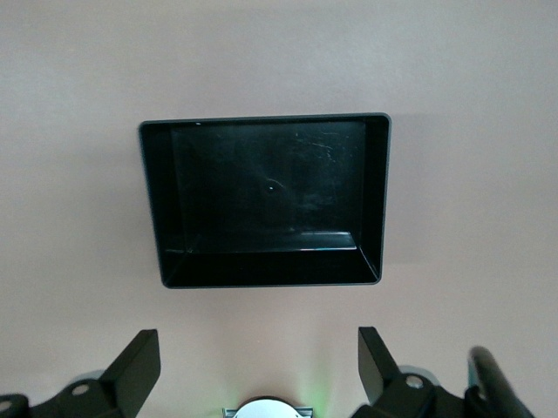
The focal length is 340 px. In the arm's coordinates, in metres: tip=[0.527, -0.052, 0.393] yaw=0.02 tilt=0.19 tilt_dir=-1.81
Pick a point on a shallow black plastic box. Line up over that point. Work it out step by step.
Shallow black plastic box: at (264, 200)
Where the gripper would land: (283, 173)
Offset right in the image ≈ -0.032 m
Offset up in the image ≈ -0.045 m
Image right, in the arm's axes = (cos(yaw), sin(yaw)) = (cos(0.02), sin(0.02)) = (1.000, 0.020)
Image up, in the arm's axes = (-sin(yaw), cos(yaw)) = (-0.020, 1.000)
Move = offset right * image right + offset up * image up = -0.032 * (1.000, 0.020) + (-0.045) * (-0.020, 1.000) = (-0.031, -0.046) m
Target = tip + move = (0.527, -0.052) + (-0.031, -0.046) = (0.496, -0.098) m
Distance to move = sqrt((-0.031)^2 + (-0.046)^2) = 0.055 m
Lined up already (within 0.02 m)? 0.055 >= 0.02, so no
